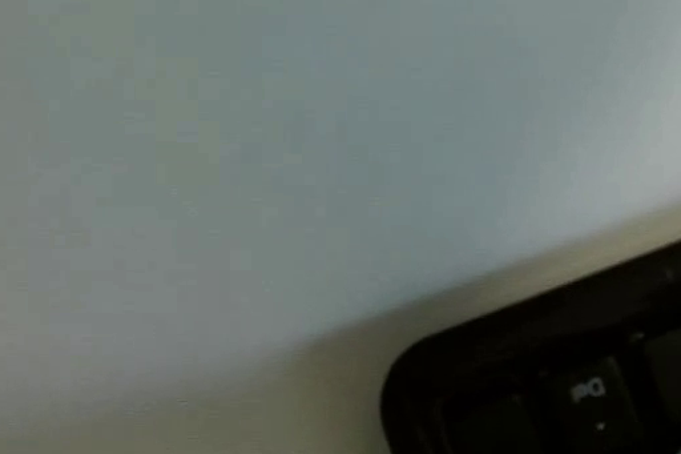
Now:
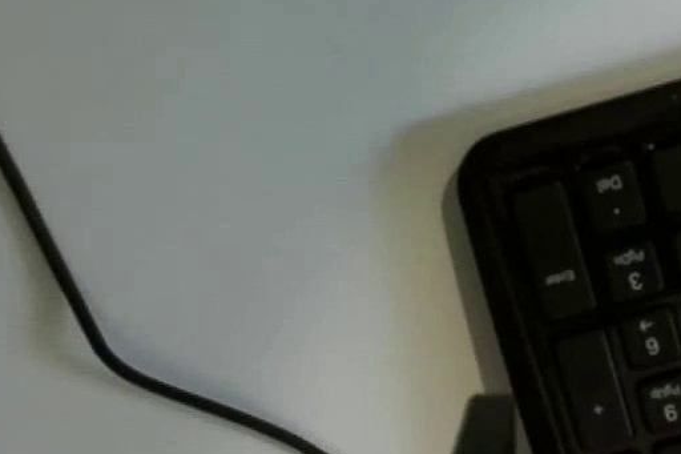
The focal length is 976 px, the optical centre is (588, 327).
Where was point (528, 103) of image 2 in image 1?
[473, 297]
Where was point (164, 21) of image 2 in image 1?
out of view
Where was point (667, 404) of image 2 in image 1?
out of view
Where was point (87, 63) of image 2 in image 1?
out of view
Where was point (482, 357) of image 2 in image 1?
out of view
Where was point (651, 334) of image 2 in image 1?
out of view
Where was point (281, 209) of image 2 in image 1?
out of view
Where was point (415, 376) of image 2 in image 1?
out of view
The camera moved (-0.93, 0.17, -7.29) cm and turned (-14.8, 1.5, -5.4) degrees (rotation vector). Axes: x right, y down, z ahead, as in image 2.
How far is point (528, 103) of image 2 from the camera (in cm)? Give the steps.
Match in image 1: (473, 297)
Lens distortion: small
Without the rotation = (473, 297) rotated by (14.8, -1.5, 5.4) degrees = (457, 24)
Parallax in y = 24 - 103 = -79 px
Pixels from centre = 24 - 327 = -303 px
Depth = (focal length × move down - pixels from centre × move ahead) / parallax = (976 × 0.17 - (-303) × (-7.29)) / (-79) = (165.92 - 2208.87) / (-79) = -2042.95 / (-79) = 25.9 cm
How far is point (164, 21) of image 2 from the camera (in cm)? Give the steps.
Match in image 1: out of view, so can't triangulate
Depth by eye ≈ 24.9 cm
